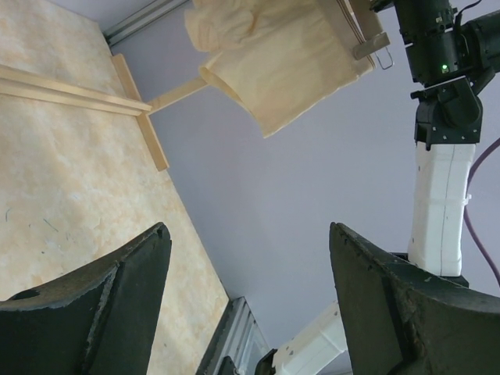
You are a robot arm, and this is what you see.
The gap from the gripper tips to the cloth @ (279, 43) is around 44 cm.
